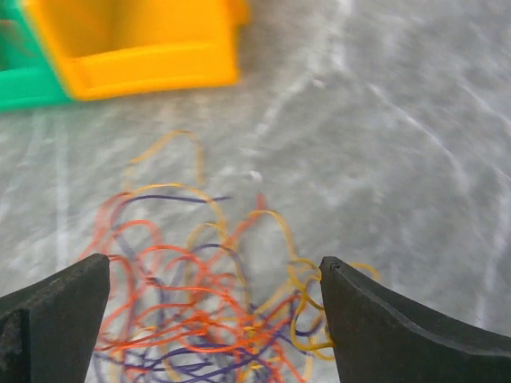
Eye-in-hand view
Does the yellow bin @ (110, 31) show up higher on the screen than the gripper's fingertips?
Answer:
yes
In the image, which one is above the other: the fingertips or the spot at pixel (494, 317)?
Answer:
the fingertips
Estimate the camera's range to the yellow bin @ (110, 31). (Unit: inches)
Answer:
11.7
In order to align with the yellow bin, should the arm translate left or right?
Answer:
left
